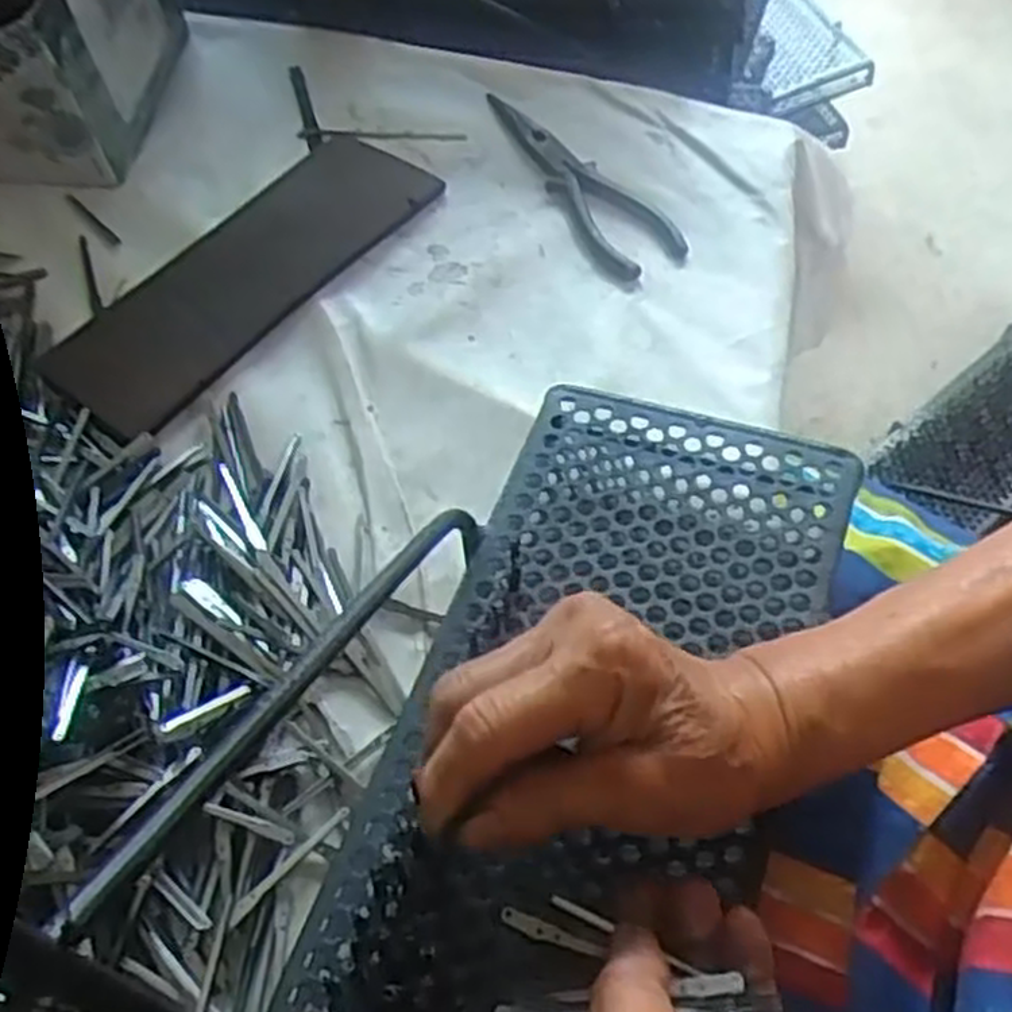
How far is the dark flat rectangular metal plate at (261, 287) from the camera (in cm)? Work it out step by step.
Edge pixels: (82, 406), (404, 162)
Physical span across the view: about 24.5 cm
Span in pixels = sqrt((404 - 82)^2 + (406 - 162)^2) = 404 px
Focal length: about 1020 px
Distance = focal length * physical span / span in pixels = 1020 * 24.5 / 404 = 61.9 cm
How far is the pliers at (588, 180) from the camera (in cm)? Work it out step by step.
Edge pixels: (487, 100), (688, 247)
Physical span across the view: about 16.1 cm
Span in pixels = sqrt((688 - 487)^2 + (247 - 100)^2) = 249 px
Distance = focal length * physical span / span in pixels = 1020 * 16.1 / 249 = 66.0 cm
